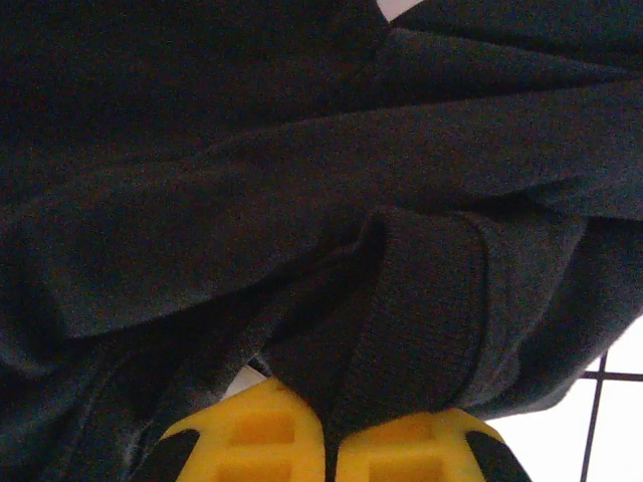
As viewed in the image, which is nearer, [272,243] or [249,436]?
[249,436]

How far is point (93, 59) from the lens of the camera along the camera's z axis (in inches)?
4.94

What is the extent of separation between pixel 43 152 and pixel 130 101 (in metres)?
0.031

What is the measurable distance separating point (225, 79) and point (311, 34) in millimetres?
34

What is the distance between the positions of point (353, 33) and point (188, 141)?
0.223 feet

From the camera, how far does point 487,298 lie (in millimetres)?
73

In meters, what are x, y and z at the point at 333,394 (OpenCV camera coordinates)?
(0.002, 0.026, 0.069)

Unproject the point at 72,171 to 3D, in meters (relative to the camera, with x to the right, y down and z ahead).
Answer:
(-0.078, -0.023, 0.124)

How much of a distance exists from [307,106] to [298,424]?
103mm

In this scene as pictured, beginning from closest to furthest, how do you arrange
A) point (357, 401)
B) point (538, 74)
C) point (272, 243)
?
point (357, 401)
point (272, 243)
point (538, 74)

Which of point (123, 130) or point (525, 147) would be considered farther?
point (123, 130)

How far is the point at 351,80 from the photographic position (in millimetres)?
137

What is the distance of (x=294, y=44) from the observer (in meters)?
0.137

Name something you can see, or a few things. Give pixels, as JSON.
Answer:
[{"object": "black t-shirt", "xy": [300, 201]}]

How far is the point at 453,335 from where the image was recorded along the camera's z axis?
2.72 inches

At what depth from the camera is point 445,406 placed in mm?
66

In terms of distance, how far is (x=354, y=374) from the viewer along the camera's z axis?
67mm

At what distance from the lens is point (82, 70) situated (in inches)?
4.92
